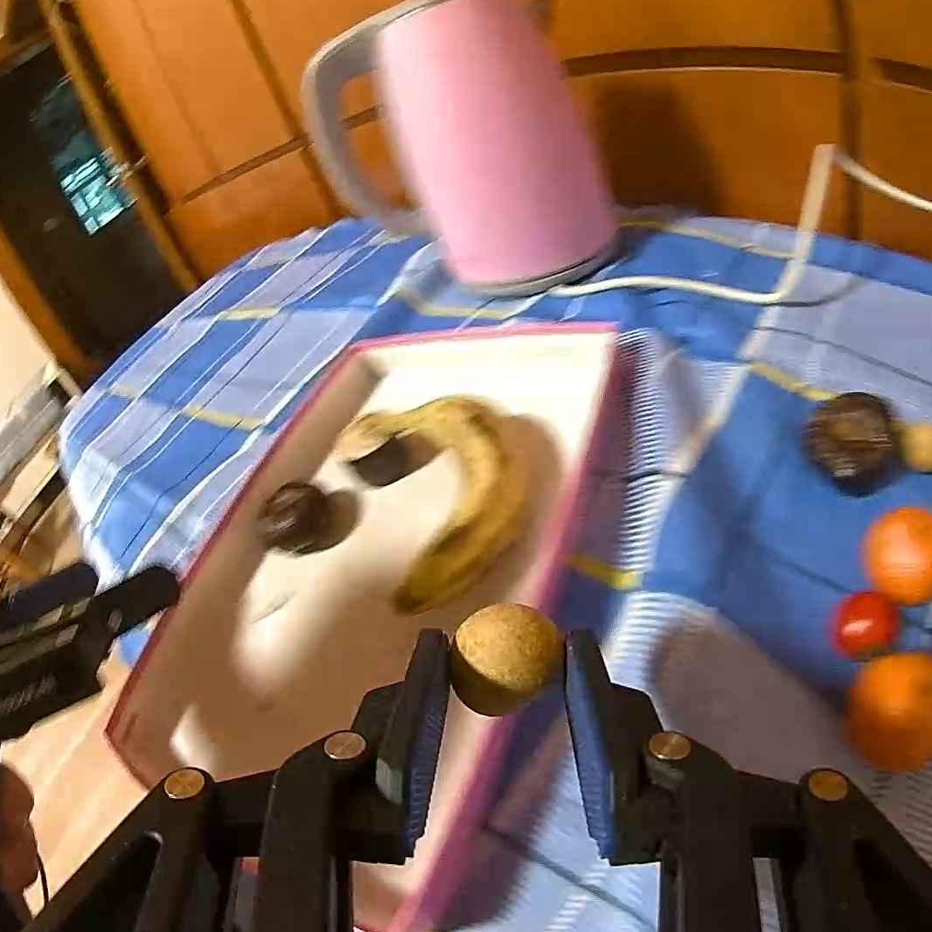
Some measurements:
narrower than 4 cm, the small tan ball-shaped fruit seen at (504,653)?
yep
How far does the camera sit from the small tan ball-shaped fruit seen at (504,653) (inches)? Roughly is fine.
4 in, roughly.
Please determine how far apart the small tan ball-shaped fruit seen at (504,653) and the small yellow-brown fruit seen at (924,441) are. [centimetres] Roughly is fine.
I get 22 cm.
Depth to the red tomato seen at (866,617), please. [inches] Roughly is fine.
Maybe 6 in.
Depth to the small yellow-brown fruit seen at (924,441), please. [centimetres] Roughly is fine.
19 cm.
